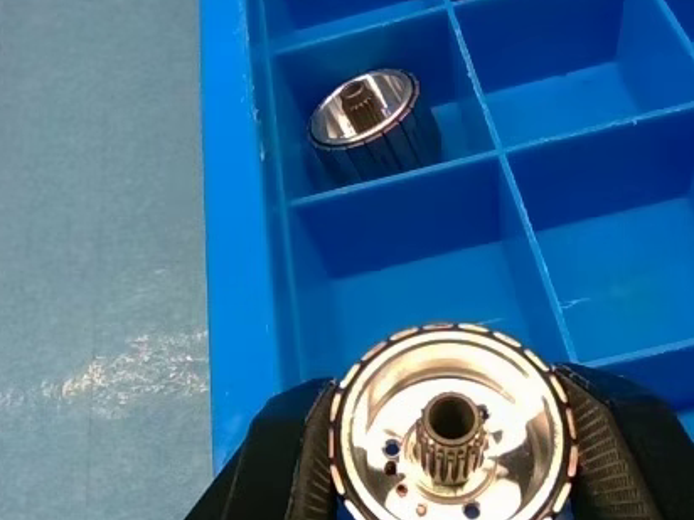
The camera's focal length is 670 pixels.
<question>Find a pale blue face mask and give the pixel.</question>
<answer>There isn't a pale blue face mask in this view.</answer>
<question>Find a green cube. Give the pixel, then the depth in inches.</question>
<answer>I don't see any green cube in this image.</answer>
